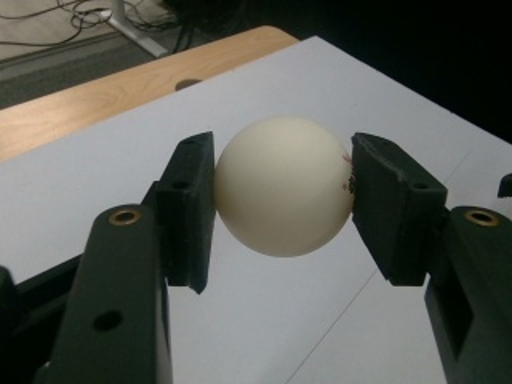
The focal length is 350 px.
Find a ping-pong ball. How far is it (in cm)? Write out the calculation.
Location: (282, 196)
Edges: (284, 117), (284, 255)
Apparent size = 255 - 117 = 138 px
Physical size ~ 4.4 cm
Depth = focal length * physical size / apparent size = 350 * 4.4 / 138 = 11.2 cm
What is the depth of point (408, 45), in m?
1.136
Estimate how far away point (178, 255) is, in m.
0.086
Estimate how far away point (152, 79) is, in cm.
46.5
